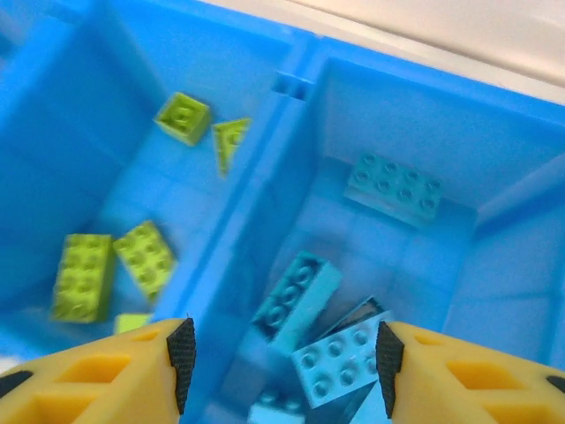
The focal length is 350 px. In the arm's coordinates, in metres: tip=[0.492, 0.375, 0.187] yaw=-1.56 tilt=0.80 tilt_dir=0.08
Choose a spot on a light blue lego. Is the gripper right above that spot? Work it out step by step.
Light blue lego: pixel (399, 190)
Where the gripper would land: (299, 332)
Offset right in the picture ≈ 0.072 m
Offset up in the picture ≈ 0.096 m
Picture right, in the arm's axes = (cos(yaw), sin(yaw)) = (cos(-1.56), sin(-1.56)) = (0.011, -1.000)
Picture up, in the arm's axes = (-sin(yaw), cos(yaw)) = (1.000, 0.011)
Move = offset right · picture right + offset up · picture up = 0.072 · (0.011, -1.000) + 0.096 · (1.000, 0.011) = (0.097, -0.071) m
New position = tip + move = (0.492, 0.375) + (0.097, -0.071) = (0.589, 0.304) m
Length of the move = √(0.097² + (-0.071)²) = 0.120 m
Lined up (within 0.02 m)? 0.120 ≥ 0.02, so no
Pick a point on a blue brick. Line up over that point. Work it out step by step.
Blue brick: pixel (336, 366)
Where the gripper would land: (299, 332)
Offset right in the picture ≈ 0.022 m
Offset up in the picture ≈ -0.018 m
Picture right, in the arm's axes = (cos(yaw), sin(yaw)) = (cos(-1.56), sin(-1.56)) = (0.011, -1.000)
Picture up, in the arm's axes = (-sin(yaw), cos(yaw)) = (1.000, 0.011)
Move = offset right · picture right + offset up · picture up = 0.022 · (0.011, -1.000) + (-0.018) · (1.000, 0.011) = (-0.018, -0.022) m
New position = tip + move = (0.492, 0.375) + (-0.018, -0.022) = (0.474, 0.353) m
Length of the move = √((-0.018)² + (-0.022)²) = 0.028 m
Already lined up (within 0.02 m)? 0.028 ≥ 0.02, so no
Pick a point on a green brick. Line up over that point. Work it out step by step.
Green brick: pixel (85, 277)
Where the gripper would land: (299, 332)
Offset right in the picture ≈ -0.156 m
Offset up in the picture ≈ 0.037 m
Picture right, in the arm's axes = (cos(yaw), sin(yaw)) = (cos(-1.56), sin(-1.56)) = (0.011, -1.000)
Picture up, in the arm's axes = (-sin(yaw), cos(yaw)) = (1.000, 0.011)
Move = offset right · picture right + offset up · picture up = -0.156 · (0.011, -1.000) + 0.037 · (1.000, 0.011) = (0.035, 0.156) m
New position = tip + move = (0.492, 0.375) + (0.035, 0.156) = (0.527, 0.531) m
Length of the move = √(0.035² + 0.156²) = 0.160 m
Already lined up (within 0.02 m)? 0.160 ≥ 0.02, so no
